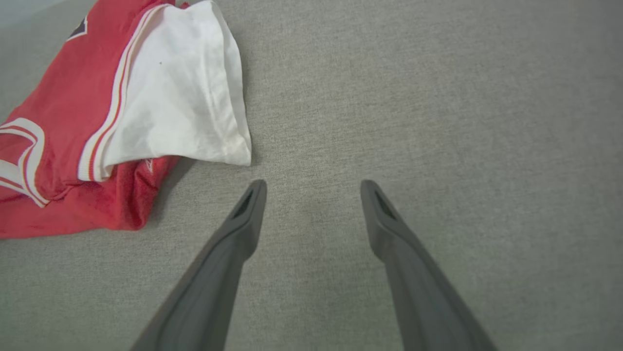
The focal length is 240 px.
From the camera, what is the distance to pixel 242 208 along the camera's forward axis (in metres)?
0.090

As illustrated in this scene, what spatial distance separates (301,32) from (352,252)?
184mm

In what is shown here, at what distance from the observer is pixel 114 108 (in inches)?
6.57

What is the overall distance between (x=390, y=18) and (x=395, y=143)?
4.50 inches

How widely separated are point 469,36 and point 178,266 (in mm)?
279

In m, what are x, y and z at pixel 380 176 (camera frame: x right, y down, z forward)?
(0.047, 0.002, 0.160)

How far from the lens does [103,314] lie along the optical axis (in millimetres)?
170

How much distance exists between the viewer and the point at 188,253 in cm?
16.7

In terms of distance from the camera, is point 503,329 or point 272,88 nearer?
point 503,329

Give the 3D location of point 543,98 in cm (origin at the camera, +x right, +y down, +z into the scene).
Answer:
(16.2, -5.2, 15.8)

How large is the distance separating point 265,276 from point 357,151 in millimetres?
104

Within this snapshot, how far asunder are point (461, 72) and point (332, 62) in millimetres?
97

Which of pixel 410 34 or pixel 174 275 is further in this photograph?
pixel 410 34

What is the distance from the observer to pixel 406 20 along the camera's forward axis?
19.4 centimetres

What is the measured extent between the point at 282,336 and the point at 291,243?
0.187 ft

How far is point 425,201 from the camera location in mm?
152

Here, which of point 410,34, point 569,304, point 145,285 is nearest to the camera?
point 569,304

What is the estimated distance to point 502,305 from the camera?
0.132m

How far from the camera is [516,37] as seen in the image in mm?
176

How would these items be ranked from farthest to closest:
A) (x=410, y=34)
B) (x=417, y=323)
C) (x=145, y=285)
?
(x=410, y=34) > (x=145, y=285) > (x=417, y=323)

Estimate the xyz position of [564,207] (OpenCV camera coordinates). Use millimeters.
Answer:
(156, 21, 139)

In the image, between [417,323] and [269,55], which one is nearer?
[417,323]

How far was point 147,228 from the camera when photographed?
0.176 meters
